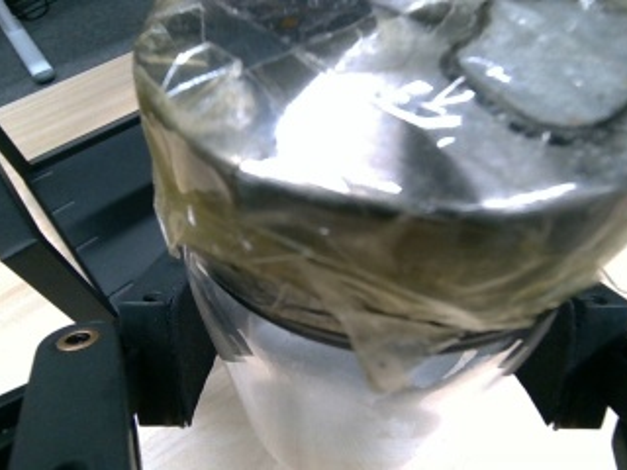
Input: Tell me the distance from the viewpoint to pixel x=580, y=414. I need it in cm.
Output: ~7.7 cm
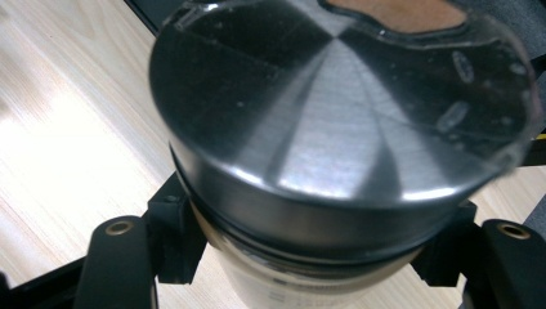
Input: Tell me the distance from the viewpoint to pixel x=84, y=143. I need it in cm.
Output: ~34.8 cm
